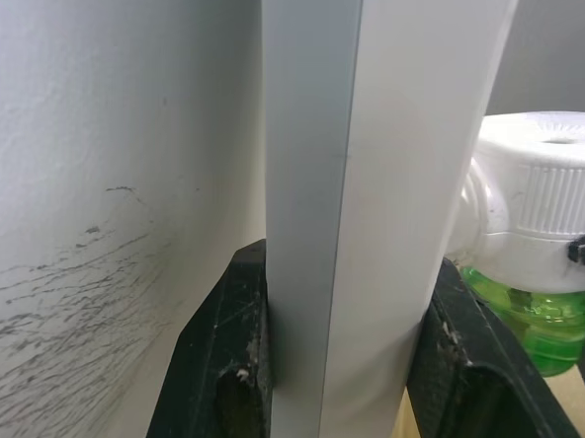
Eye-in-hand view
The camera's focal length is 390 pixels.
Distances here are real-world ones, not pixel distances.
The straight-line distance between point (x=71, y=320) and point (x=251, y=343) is 4.0 cm.
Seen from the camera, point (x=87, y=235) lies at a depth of 7.4 cm.
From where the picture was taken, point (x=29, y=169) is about 6.2 cm away.
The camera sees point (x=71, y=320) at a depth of 7.6 cm.
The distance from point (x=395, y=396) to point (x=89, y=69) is 8.2 cm.
